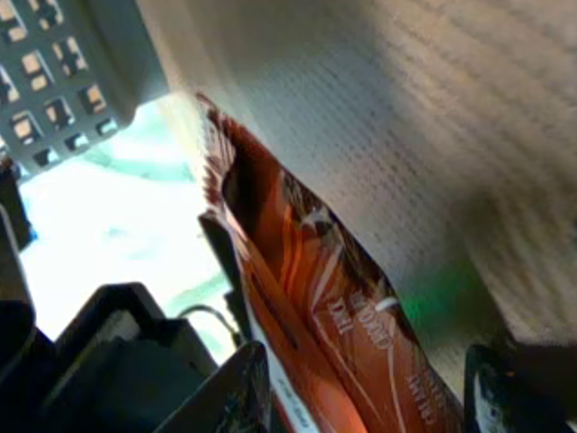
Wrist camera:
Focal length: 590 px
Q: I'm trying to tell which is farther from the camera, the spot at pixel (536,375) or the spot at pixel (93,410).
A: The spot at pixel (93,410).
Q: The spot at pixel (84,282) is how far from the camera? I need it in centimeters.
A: Approx. 108.2 cm.
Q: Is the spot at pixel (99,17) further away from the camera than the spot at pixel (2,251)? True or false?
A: True.
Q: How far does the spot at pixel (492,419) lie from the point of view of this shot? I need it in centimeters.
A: Approx. 7.9 cm.
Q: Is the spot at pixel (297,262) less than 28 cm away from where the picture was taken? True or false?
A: True.
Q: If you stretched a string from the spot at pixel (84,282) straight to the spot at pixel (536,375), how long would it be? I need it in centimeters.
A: Approx. 107.6 cm.
